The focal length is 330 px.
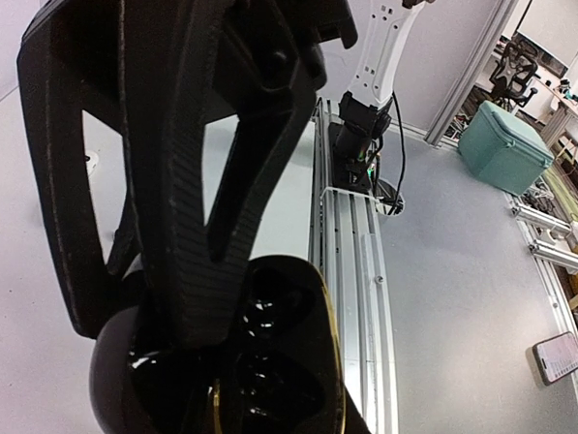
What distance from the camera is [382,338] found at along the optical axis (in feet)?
1.307

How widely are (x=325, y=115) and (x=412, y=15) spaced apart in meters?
0.386

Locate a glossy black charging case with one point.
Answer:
(271, 368)

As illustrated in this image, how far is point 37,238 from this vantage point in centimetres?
35.5

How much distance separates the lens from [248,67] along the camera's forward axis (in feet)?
0.253

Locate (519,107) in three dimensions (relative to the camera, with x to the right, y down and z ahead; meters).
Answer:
(3.169, -1.472, 3.577)

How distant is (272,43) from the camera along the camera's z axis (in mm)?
79

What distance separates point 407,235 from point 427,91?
406 mm

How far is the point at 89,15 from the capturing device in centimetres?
5.9

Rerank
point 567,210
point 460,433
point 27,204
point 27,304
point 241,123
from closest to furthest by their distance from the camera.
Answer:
point 241,123 < point 27,304 < point 460,433 < point 27,204 < point 567,210

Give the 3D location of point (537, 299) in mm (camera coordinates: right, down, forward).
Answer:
(507, 172, 526)

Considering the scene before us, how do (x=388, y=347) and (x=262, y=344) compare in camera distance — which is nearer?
(x=262, y=344)

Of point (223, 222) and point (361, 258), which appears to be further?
point (361, 258)

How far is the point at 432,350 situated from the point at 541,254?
0.457 meters

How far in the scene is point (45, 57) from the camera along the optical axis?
0.179ft

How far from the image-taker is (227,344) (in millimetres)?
61

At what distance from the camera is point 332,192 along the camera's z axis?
562 millimetres

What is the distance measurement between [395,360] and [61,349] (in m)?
0.401
